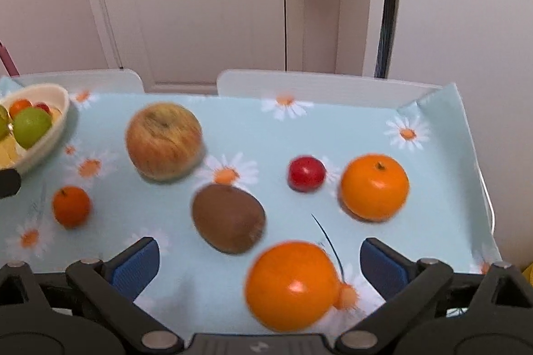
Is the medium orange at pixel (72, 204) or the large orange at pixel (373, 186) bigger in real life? large orange
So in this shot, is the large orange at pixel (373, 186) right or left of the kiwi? right
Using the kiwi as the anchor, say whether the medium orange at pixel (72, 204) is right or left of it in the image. left
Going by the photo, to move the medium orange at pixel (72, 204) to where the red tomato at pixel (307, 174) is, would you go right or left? right
